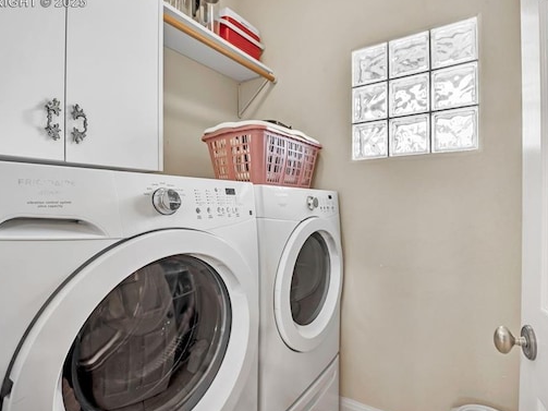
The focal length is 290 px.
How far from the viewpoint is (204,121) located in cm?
174

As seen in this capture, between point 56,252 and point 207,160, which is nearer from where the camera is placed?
point 56,252

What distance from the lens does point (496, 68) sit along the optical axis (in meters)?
1.11

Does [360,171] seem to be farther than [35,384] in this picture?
Yes

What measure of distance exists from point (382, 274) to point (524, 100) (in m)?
0.97

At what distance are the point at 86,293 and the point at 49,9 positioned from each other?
785mm

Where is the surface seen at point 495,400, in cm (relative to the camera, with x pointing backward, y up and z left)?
(-111, -79, -89)

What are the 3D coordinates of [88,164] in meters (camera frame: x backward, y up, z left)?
(-0.95, 0.13, 0.55)

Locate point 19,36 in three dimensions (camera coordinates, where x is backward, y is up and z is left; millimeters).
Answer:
(-812, 430, 642)

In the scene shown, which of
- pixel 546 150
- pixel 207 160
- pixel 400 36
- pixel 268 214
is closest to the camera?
pixel 546 150

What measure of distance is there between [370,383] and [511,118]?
4.44ft

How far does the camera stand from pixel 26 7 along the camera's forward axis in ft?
2.69

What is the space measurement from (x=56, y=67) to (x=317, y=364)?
54.8 inches

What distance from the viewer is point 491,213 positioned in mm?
1118

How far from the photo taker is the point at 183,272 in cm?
85

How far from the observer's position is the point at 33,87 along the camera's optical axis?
83cm

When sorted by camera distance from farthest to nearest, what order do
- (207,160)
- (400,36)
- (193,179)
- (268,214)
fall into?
(207,160) > (400,36) > (268,214) > (193,179)

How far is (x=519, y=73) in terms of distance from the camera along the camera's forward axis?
1055 millimetres

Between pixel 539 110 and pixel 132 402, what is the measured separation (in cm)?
113

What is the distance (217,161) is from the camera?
4.51ft

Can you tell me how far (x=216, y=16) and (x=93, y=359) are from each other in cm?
158

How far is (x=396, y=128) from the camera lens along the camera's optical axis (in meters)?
1.38

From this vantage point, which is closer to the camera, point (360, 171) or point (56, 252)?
point (56, 252)
